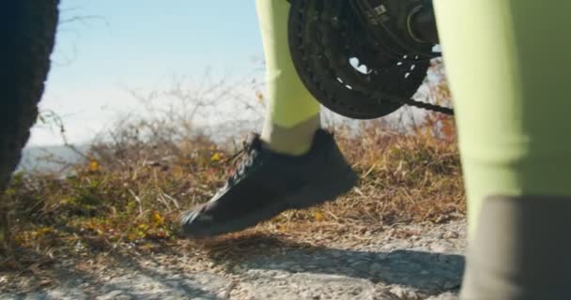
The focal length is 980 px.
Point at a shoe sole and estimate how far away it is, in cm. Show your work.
Location: (286, 203)
Edges: (187, 235), (356, 179)
Span in the image = sqrt((356 - 187)^2 + (235 - 179)^2) = 178 px
Actual span ≈ 27.6 cm
Distance = focal length * actual span / span in the image = 980 * 27.6 / 178 = 152.0 cm
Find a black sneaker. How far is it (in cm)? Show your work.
Location: (271, 187)
Edges: (181, 223), (343, 157)
Span in the image = sqrt((343 - 181)^2 + (223 - 157)^2) = 175 px
Actual span ≈ 26.9 cm
Distance = focal length * actual span / span in the image = 980 * 26.9 / 175 = 150.6 cm
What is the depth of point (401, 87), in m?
1.376
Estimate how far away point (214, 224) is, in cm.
150.9
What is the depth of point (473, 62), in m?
0.906
